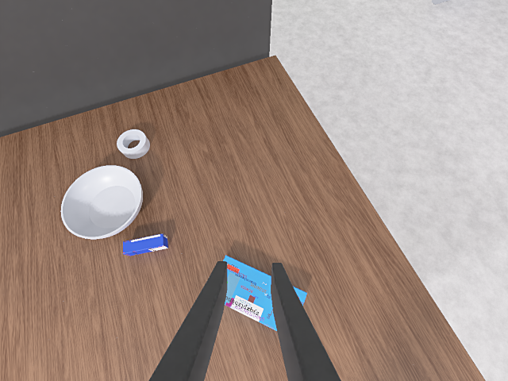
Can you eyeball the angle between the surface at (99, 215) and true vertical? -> ~90 degrees
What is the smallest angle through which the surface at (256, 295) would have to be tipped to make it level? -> ~0 degrees
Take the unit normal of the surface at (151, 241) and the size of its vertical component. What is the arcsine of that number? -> ~90 degrees
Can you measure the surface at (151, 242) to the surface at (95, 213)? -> ~119 mm
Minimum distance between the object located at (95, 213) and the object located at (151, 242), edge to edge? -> ~15 mm
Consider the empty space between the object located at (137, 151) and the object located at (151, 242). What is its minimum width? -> ~161 mm
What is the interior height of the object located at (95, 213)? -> ~30 mm
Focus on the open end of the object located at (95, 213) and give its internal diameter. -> ~118 mm
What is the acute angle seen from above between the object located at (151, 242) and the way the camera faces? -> ~80 degrees
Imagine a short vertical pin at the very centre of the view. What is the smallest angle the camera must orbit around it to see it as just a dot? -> ~24 degrees
